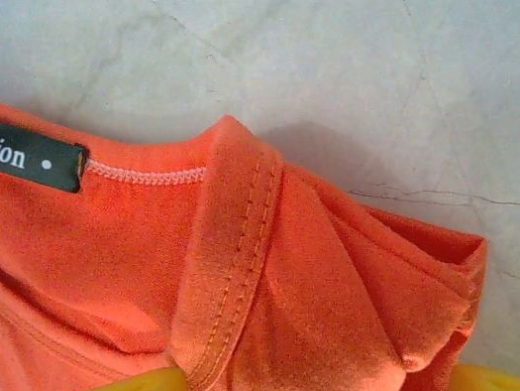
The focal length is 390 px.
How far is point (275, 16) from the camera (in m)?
0.097
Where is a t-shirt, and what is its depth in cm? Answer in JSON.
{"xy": [313, 313], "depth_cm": 8.8}
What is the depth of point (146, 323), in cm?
12.5
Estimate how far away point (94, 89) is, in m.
0.129
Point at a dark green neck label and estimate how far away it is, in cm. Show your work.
Location: (30, 156)
Opposite edges: (31, 180), (44, 136)
Size in pixels = sqrt((44 - 31)^2 + (180 - 136)^2) = 46 px
True size: about 1.5 cm
Depth = focal length * true size / size in pixels = 390 * 1.5 / 46 = 12.7 cm
